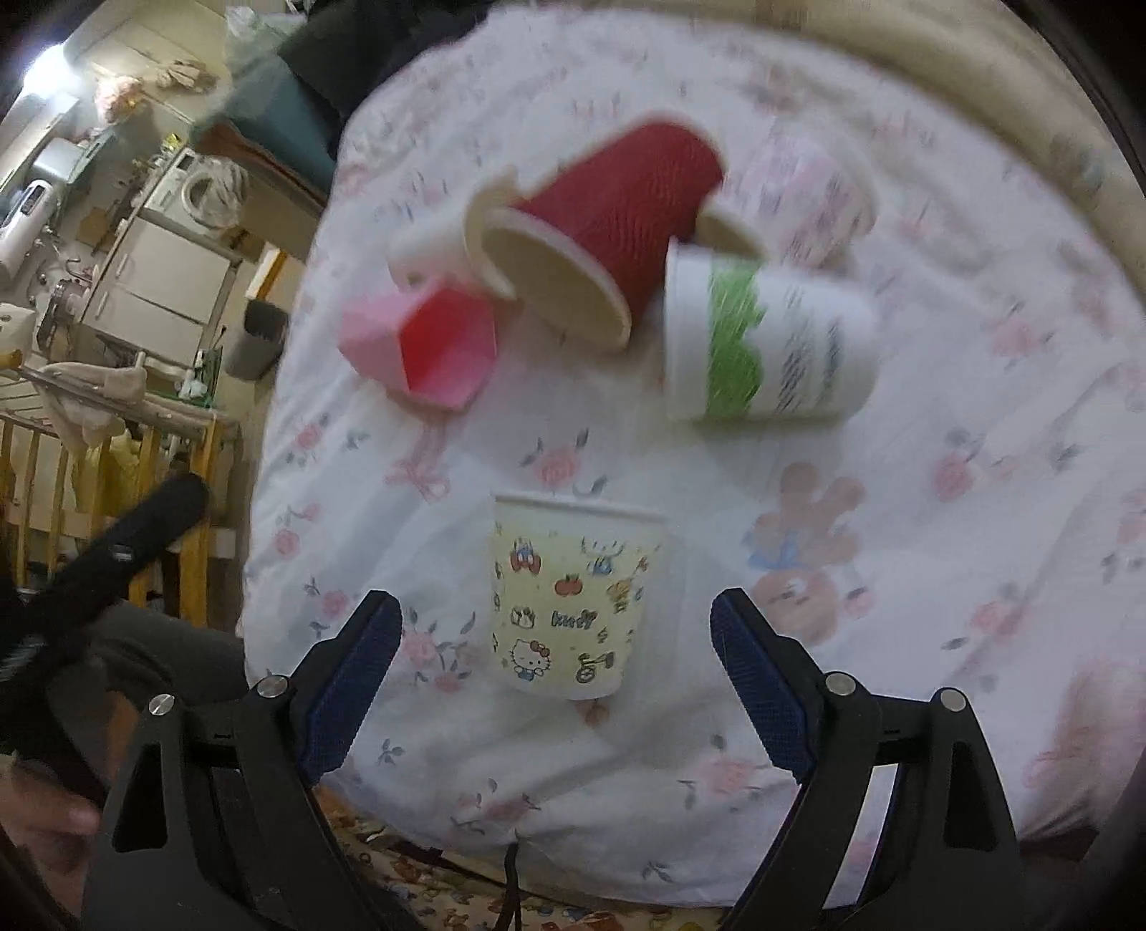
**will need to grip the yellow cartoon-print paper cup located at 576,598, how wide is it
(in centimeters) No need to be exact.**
5 cm

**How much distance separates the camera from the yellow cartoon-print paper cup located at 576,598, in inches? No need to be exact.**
6 in

